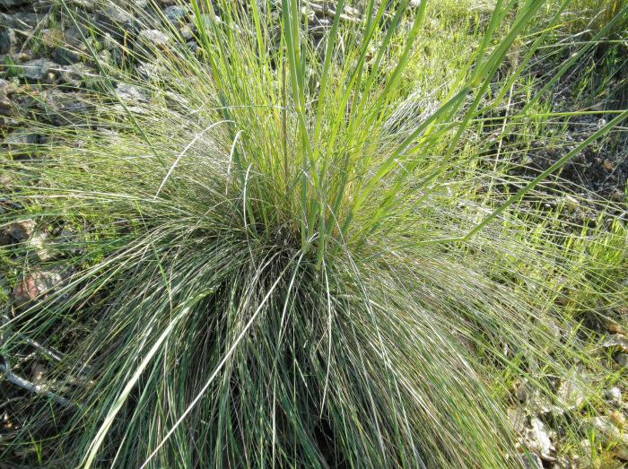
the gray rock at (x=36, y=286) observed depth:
1065 mm.
